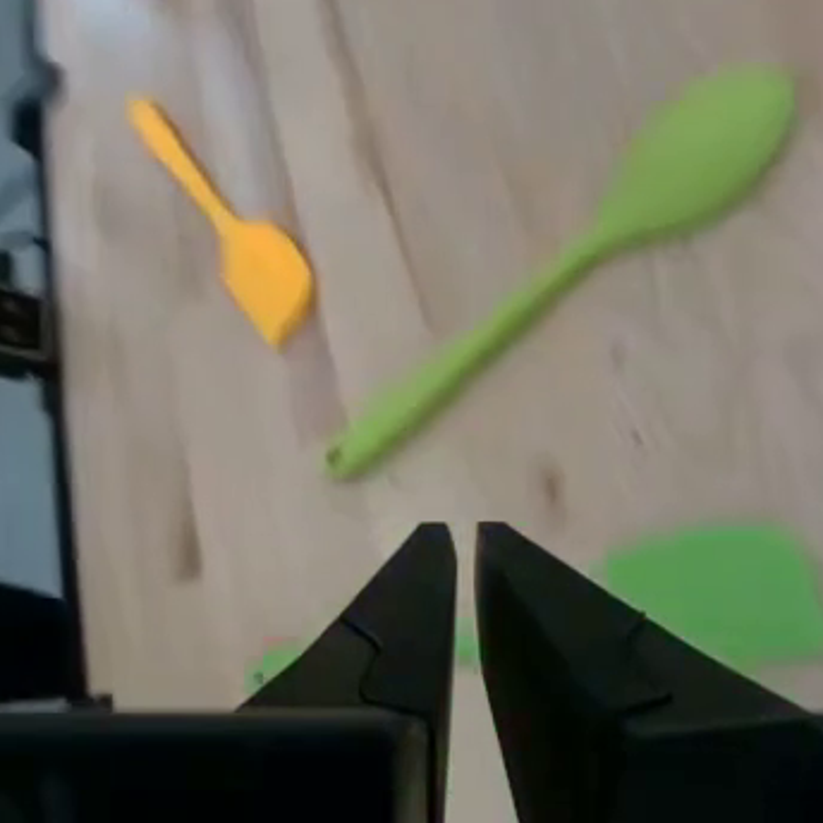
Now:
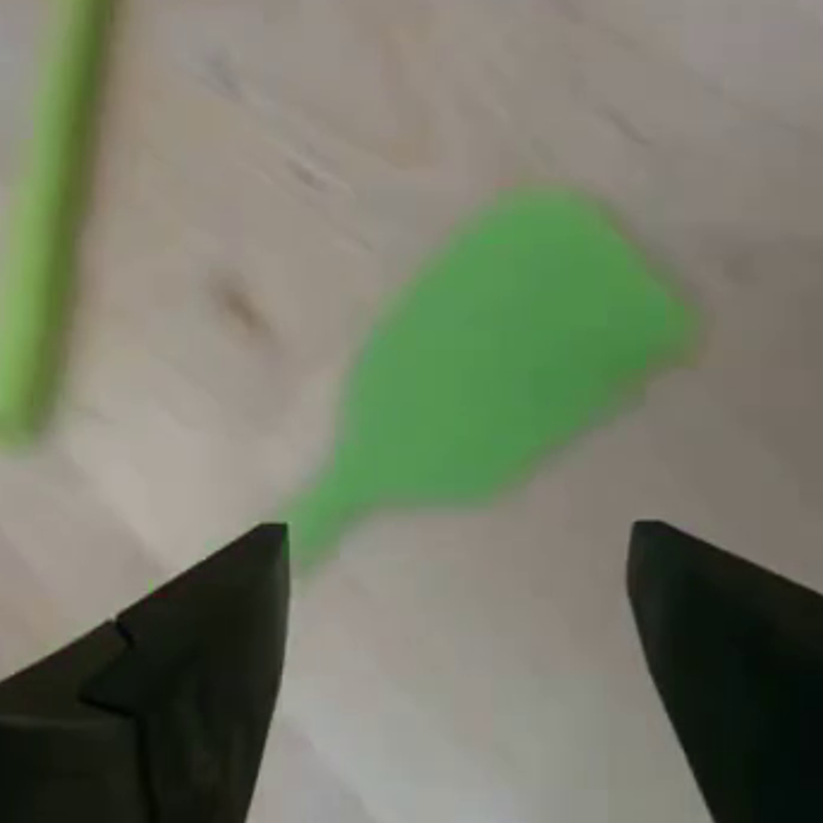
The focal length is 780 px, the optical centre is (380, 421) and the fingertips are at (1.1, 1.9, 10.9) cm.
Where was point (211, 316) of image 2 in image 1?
[526, 479]
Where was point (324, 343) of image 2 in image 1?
[594, 537]
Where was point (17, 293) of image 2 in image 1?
[410, 398]
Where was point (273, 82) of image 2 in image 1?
[647, 377]
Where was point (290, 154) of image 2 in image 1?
[635, 422]
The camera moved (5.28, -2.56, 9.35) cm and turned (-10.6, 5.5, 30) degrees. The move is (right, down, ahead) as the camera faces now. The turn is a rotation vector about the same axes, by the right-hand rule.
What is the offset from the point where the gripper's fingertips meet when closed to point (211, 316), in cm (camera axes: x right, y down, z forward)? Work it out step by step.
In image 1: (526, 479)
Lens distortion: small
With the camera's turn undone = (526, 479) rotated by (10.6, -5.5, -30) degrees = (426, 279)
Disparity in x = 426 - 211 = 215 px
Pixels from centre = 426 - 380 = 46 px
Depth = (focal length * move right - pixels from centre * move ahead) / disparity = (780 * 5.28 - 46 * 9.35) / 215 = (4118.4 - 430.1) / 215 = 3688.3 / 215 = 17.2 cm
Right of the camera = (x - centre x) * depth / focal length = (211 - 380) * 17.2 / 780 = -3.7 cm
Down from the camera = (y - centre y) * depth / focal length = (316 - 421) * 17.2 / 780 = -2.3 cm
From the fingertips = (right, down, depth) - fingertips = (-3.7, -2.3, 17.2) - (1.1, 1.9, 10.9) = (-4.8, -4.2, 6.3) cm
Between the fingers? no
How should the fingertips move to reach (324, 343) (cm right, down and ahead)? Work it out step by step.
In image 1: (594, 537)
Lens distortion: small
With the camera's turn undone = (594, 537) rotated by (10.6, -5.5, -30) degrees = (511, 296)
Disparity in x = 511 - 324 = 187 px
Pixels from centre = 511 - 380 = 131 px
Depth = (focal length * move right - pixels from centre * move ahead) / disparity = (780 * 5.28 - 131 * 9.35) / 187 = (4118.4 - 1224.85) / 187 = 2893.55 / 187 = 15.5 cm
Right of the camera = (x - centre x) * depth / focal length = (324 - 380) * 15.5 / 780 = -1.1 cm
Down from the camera = (y - centre y) * depth / focal length = (343 - 421) * 15.5 / 780 = -1.6 cm
From the fingertips = (right, down, depth) - fingertips = (-1.1, -1.6, 15.5) - (1.1, 1.9, 10.9) = (-2.2, -3.5, 4.6) cm
Between the fingers? no
